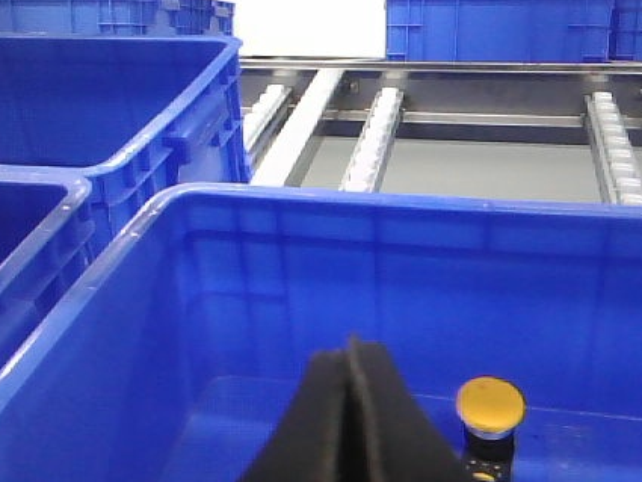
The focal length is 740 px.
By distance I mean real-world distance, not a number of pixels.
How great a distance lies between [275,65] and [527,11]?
0.555 metres

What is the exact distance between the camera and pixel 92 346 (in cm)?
40.1

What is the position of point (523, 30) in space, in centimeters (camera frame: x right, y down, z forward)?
(39.2, -40.7, 142.1)

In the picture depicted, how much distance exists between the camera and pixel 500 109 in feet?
3.647

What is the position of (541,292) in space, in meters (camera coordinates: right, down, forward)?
(0.140, 0.032, 0.472)

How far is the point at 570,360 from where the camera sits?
497mm

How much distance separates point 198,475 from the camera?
49.6 centimetres

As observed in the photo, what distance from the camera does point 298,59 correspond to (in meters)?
1.194

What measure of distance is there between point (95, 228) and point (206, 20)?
1.464m

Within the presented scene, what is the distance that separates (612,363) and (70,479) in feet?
1.101

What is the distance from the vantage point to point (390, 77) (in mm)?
1121

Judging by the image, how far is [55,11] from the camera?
62.74 inches

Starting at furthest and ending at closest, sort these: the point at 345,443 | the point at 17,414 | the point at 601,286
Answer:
1. the point at 601,286
2. the point at 17,414
3. the point at 345,443

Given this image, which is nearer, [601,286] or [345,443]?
[345,443]

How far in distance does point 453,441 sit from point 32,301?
282 millimetres

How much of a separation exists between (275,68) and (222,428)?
0.735 m

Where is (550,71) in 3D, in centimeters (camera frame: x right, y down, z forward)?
(33.8, -24.9, 108.2)

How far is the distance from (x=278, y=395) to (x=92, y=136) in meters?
0.457

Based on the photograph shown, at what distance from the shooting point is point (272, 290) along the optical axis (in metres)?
0.517

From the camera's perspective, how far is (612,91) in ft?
3.503

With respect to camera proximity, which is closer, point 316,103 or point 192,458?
point 192,458

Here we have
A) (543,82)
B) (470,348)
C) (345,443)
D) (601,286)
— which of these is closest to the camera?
(345,443)
